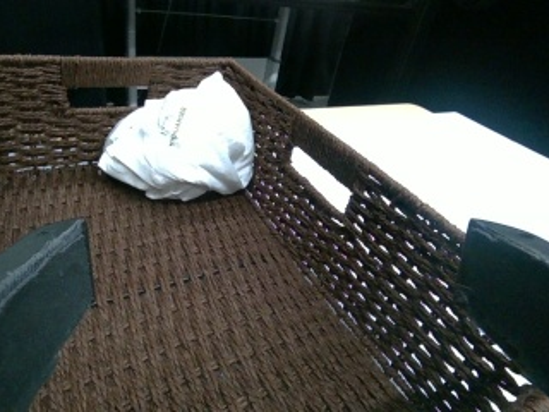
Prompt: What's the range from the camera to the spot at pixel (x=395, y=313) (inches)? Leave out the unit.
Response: 9.8

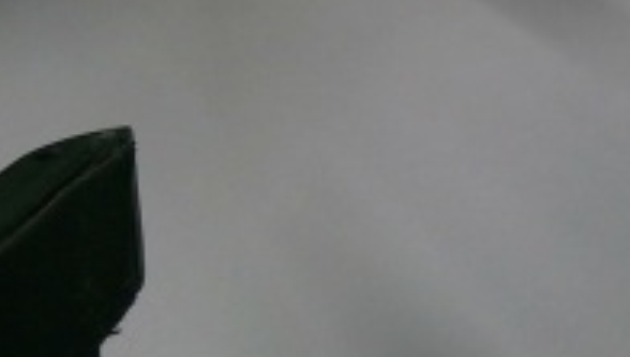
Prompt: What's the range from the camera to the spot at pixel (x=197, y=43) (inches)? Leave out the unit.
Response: 10.4

